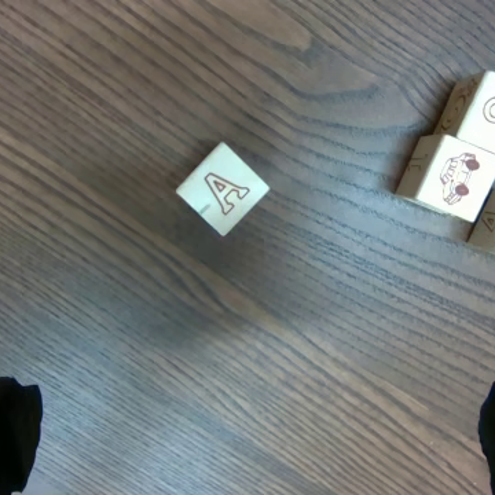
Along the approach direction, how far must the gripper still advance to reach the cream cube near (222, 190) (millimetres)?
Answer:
114 mm
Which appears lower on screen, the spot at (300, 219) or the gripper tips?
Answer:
the gripper tips
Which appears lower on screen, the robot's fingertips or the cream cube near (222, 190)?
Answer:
the robot's fingertips
